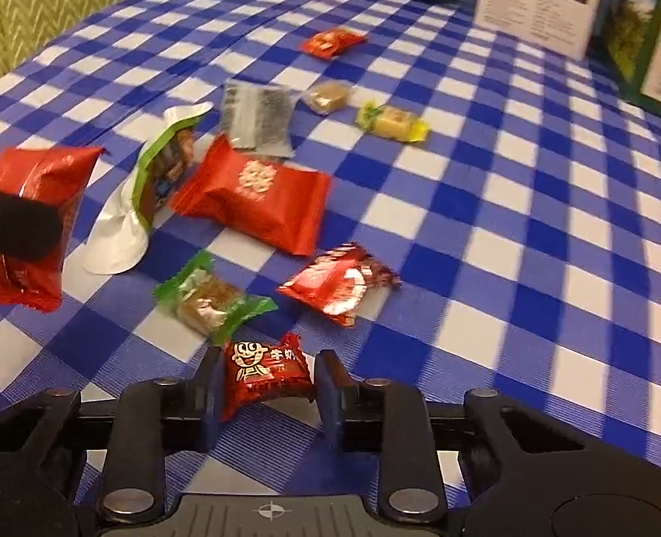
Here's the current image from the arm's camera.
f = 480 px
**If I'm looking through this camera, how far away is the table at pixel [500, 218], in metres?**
approximately 0.252 metres

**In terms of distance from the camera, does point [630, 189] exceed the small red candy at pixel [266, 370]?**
yes

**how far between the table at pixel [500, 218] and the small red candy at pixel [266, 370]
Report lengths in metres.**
approximately 0.170 metres

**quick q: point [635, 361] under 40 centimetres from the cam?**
yes

